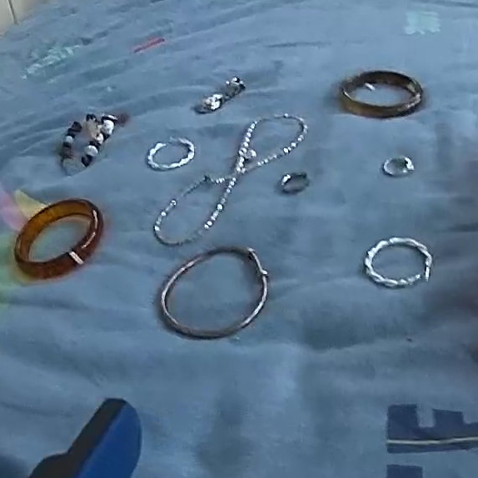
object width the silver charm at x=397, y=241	0.040 meters.
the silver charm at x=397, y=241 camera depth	0.311 meters.
